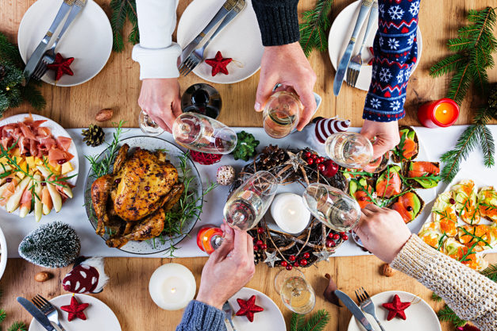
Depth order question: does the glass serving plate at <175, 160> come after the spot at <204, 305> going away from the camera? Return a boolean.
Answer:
true
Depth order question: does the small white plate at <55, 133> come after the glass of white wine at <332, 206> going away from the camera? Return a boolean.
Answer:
true
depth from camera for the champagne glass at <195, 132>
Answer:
704 mm
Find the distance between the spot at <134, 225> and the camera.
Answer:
787 mm
